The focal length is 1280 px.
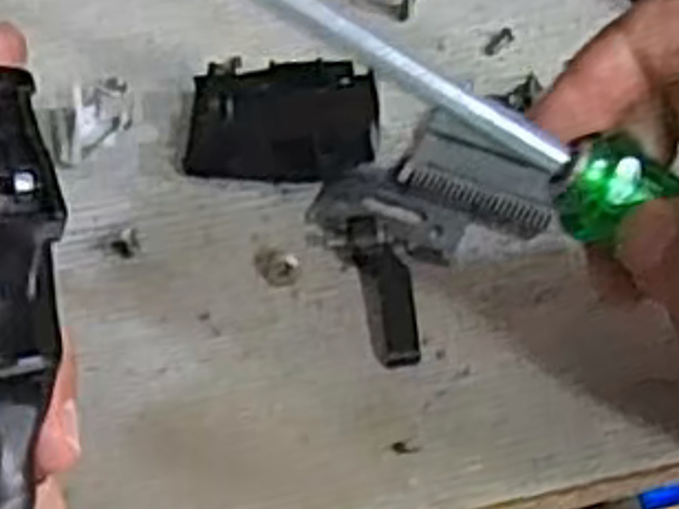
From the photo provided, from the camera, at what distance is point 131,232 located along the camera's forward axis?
34.7 centimetres

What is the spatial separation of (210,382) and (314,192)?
6.1 cm

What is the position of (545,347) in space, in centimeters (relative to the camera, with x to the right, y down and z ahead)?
(5.1, 2.3, 31.6)

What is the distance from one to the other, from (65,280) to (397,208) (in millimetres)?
87

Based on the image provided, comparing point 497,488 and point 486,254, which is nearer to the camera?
point 497,488

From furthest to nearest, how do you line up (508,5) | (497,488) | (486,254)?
(508,5) > (486,254) > (497,488)

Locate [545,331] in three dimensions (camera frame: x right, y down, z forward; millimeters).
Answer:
(51, 19, 317)

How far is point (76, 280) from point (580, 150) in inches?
5.90

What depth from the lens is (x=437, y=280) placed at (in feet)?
1.084

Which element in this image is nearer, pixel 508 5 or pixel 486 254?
pixel 486 254

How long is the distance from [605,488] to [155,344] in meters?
0.117

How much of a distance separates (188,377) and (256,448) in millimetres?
26

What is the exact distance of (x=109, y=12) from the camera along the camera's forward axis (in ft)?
1.310

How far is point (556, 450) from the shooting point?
0.300m

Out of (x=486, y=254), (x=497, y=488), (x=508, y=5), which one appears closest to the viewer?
(x=497, y=488)

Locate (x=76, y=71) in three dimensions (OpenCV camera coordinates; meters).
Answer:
(-0.075, -0.052, 0.384)

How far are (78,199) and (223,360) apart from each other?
0.067m

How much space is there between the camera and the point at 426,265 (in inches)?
13.11

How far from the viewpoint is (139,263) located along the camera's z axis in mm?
345

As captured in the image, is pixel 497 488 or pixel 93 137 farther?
pixel 93 137

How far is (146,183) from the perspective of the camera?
1.182ft

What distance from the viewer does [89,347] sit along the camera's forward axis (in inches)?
12.98

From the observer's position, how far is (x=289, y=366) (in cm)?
32.3
